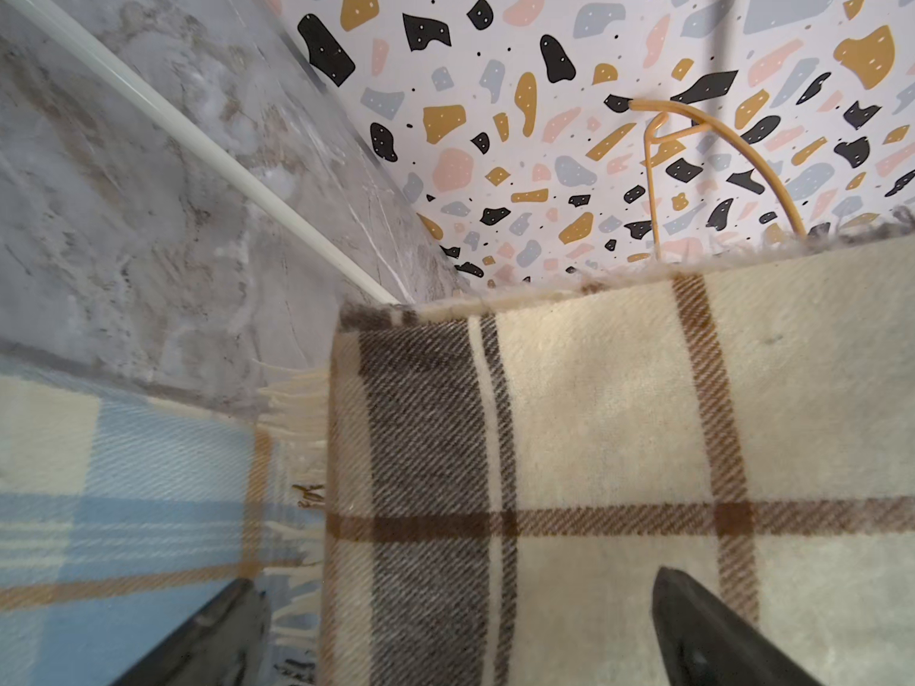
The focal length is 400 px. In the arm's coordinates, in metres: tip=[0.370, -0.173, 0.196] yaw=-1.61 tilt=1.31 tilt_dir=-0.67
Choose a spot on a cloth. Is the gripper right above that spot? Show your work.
Cloth: pixel (57, 567)
Where the gripper would land: (84, 583)
Gap right in the picture ≈ -0.010 m
Gap up in the picture ≈ 0.006 m
Picture right, in the arm's axes = (cos(yaw), sin(yaw)) = (cos(-1.61), sin(-1.61)) = (-0.039, -0.999)
Picture up, in the arm's axes = (-sin(yaw), cos(yaw)) = (0.999, -0.039)
Move = gap right · picture right + gap up · picture up = -0.010 · (-0.039, -0.999) + 0.006 · (0.999, -0.039) = (0.006, 0.010) m
Target = tip + move = (0.370, -0.173) + (0.006, 0.010) = (0.376, -0.163) m
Length of the move = √(0.006² + 0.010²) = 0.012 m
Lined up (within 0.02 m)? 0.012 < 0.02, so yes
